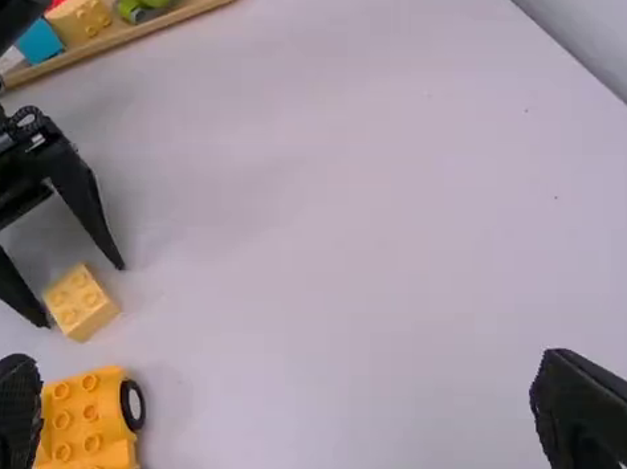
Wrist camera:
If this picture were rotated 90 degrees counterclockwise, which of the yellow vehicle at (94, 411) or the block at (80, 305) would be further left?
(A) the block
(B) the yellow vehicle
Answer: (A) the block
Scanning the camera image from right to left, does the yellow vehicle show up earlier than the gripper?
(A) no
(B) yes
Answer: (A) no
